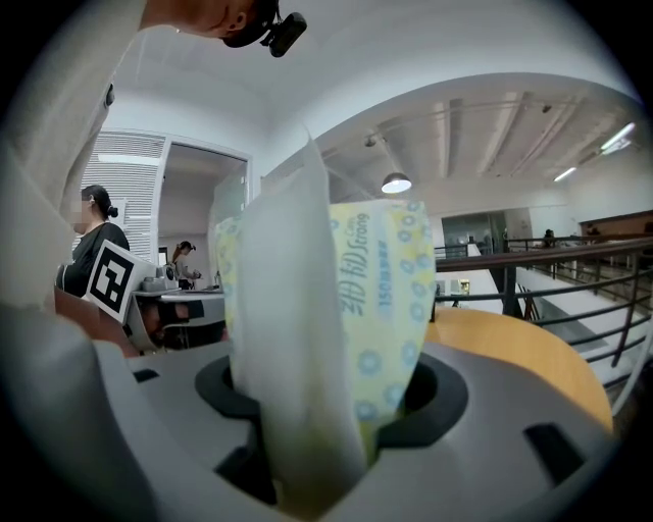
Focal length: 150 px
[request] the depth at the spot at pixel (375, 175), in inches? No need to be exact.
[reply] ~163 in
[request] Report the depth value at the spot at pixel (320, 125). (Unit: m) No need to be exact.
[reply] ~1.03 m
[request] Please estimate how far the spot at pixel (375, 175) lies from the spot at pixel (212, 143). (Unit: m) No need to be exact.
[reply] ~4.22 m
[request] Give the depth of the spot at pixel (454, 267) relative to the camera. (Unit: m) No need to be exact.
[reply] ~0.66 m
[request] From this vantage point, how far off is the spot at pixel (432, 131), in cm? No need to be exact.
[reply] ~228 cm
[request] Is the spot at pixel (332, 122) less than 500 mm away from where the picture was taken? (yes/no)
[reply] no
